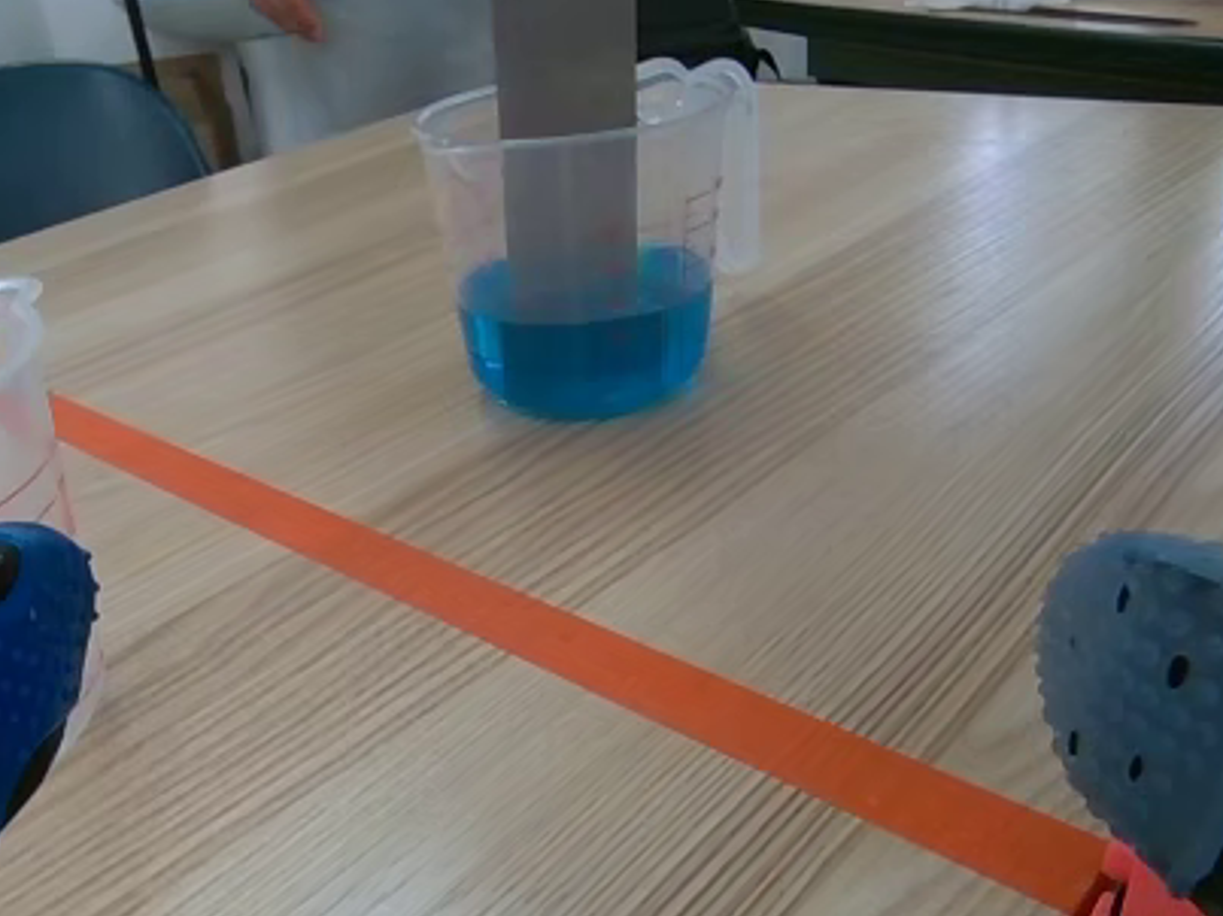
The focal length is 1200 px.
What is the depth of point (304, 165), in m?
0.711
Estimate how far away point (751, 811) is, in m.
0.219
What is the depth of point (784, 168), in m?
0.593
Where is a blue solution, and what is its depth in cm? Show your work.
Position in the image: (602, 362)
Edges: (469, 347), (707, 324)
Size in pixels = √((707 − 469)² + (347 − 324)²) = 239 px
Real size ≈ 7.2 cm
Depth = focal length × real size / size in pixels = 1200 × 7.2 / 239 = 36.2 cm
